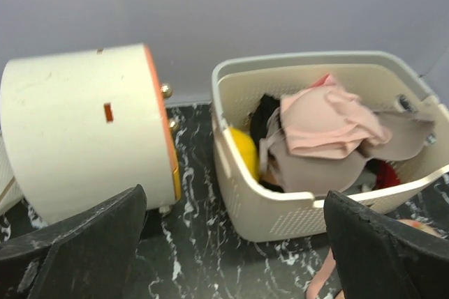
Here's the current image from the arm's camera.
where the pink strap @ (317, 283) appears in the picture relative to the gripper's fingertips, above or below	below
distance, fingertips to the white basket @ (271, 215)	277mm
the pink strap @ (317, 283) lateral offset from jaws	130mm right
